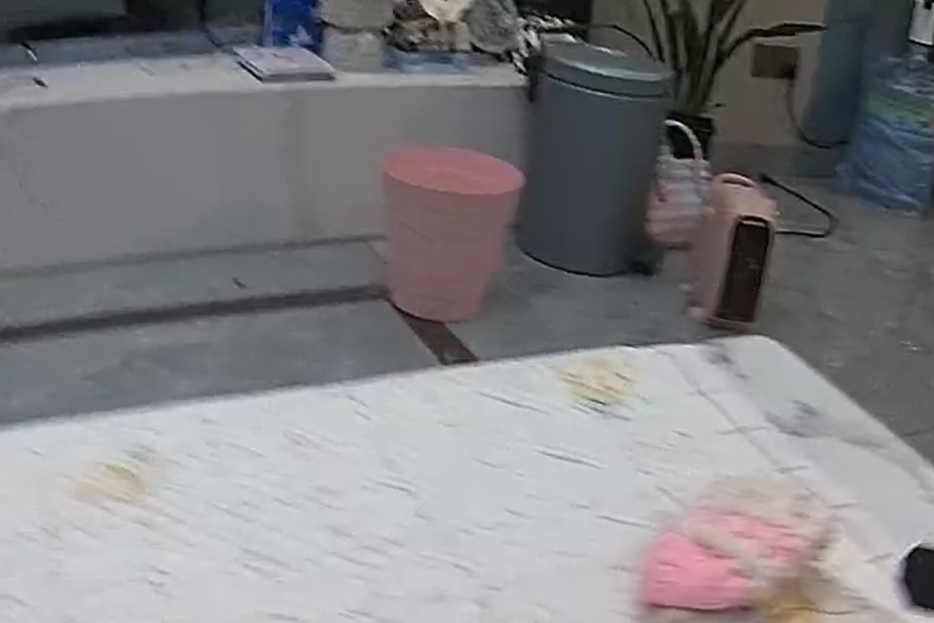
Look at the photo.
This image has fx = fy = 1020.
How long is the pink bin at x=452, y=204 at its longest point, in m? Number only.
0.27
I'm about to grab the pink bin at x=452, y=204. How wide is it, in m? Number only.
0.18
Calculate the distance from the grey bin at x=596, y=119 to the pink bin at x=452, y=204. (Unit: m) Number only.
0.38
